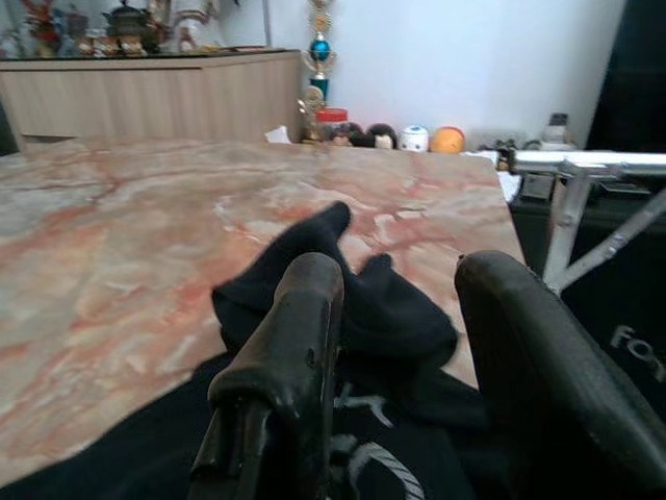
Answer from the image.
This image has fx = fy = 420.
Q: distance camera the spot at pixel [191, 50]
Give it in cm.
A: 108.0 centimeters.
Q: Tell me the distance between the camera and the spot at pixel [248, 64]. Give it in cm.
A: 101.7 centimeters.
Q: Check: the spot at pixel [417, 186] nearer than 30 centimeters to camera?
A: No.
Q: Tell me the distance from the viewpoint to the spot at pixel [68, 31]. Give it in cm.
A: 140.2 centimeters.
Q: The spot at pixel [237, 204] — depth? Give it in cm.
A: 49.8 centimeters.
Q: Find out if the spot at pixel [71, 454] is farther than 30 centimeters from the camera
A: No.
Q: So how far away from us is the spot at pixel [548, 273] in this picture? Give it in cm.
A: 43.4 centimeters.
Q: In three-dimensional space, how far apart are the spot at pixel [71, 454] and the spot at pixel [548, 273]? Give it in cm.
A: 42.8 centimeters.
